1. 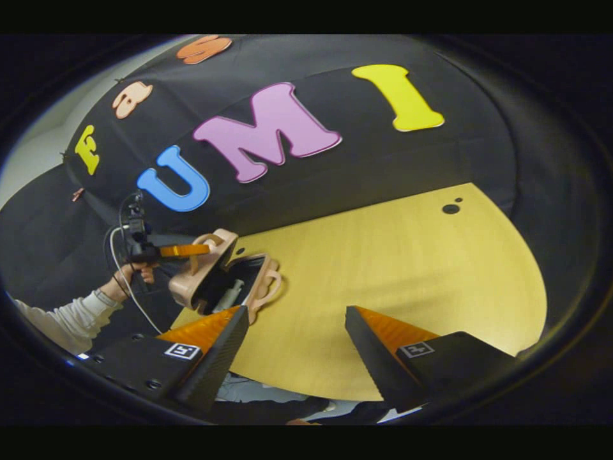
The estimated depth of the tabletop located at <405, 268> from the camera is 39.6 cm.
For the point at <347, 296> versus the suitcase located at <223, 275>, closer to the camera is the point at <347, 296>.
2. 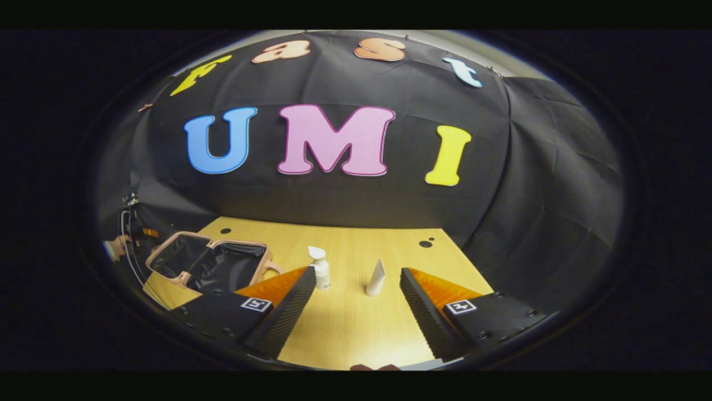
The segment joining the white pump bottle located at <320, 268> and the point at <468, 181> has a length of 70.0 cm.
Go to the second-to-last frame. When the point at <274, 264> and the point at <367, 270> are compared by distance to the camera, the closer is the point at <367, 270>.
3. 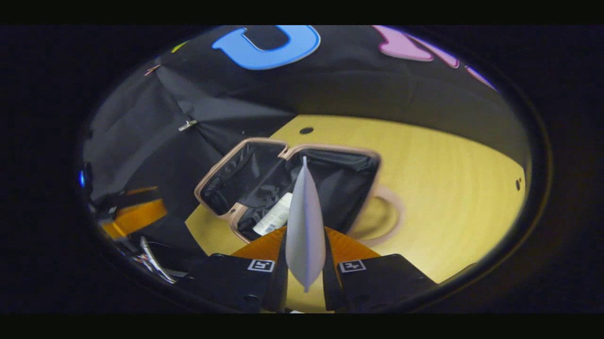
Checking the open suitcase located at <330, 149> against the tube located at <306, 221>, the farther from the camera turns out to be the open suitcase.
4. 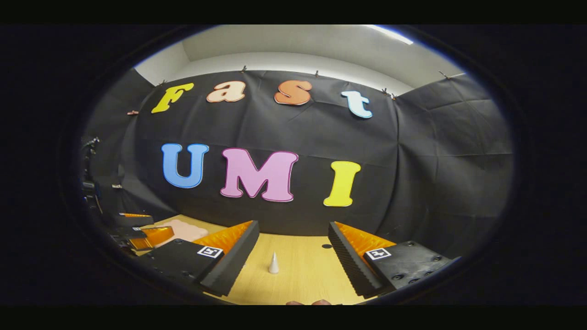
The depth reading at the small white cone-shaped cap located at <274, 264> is 42.5 cm.
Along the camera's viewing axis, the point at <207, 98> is 56.2 cm out.
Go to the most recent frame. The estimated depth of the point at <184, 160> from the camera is 59.5 cm.
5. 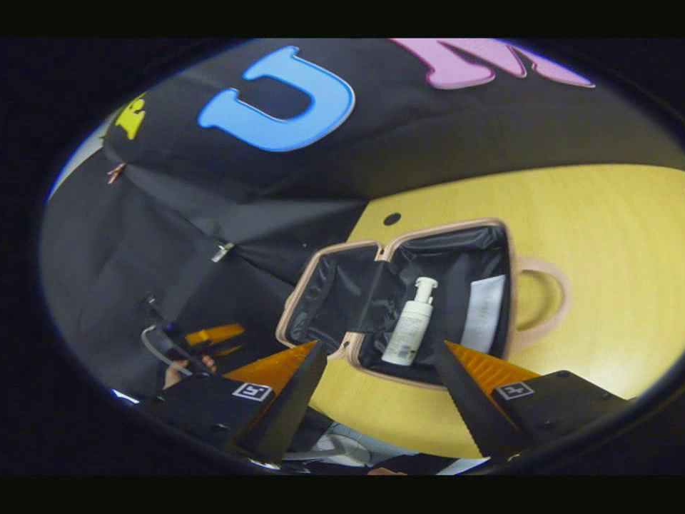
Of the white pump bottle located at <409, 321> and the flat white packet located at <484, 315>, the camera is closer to the flat white packet.
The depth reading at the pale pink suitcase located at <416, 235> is 36.6 cm.
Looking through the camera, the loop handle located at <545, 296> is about 19.0 cm away.
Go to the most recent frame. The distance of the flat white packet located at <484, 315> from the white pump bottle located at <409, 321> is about 11.3 cm.
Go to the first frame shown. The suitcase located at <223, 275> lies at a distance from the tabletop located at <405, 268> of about 59.6 cm.
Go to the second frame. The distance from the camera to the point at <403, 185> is 61.0 cm.
